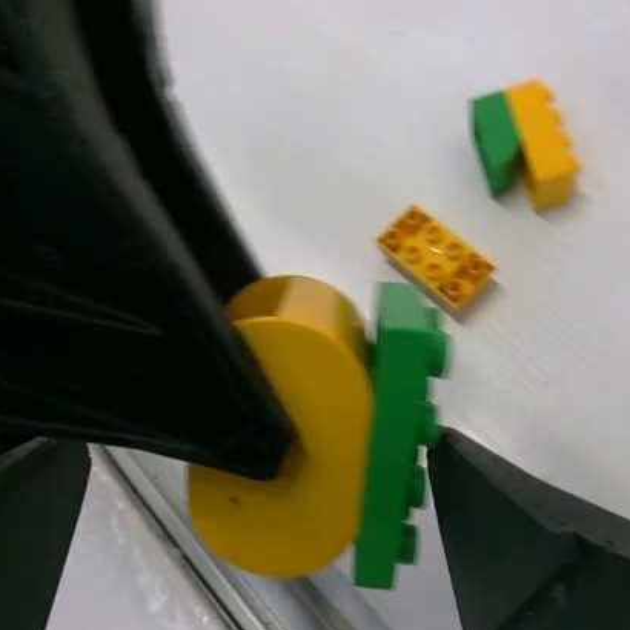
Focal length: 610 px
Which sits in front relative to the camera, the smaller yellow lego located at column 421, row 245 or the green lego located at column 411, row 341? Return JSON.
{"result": "green lego"}
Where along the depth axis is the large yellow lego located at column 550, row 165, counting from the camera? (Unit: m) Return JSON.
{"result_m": 0.32}
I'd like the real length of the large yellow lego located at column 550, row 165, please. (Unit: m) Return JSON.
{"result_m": 0.07}
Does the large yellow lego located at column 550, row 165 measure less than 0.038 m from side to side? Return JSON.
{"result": true}
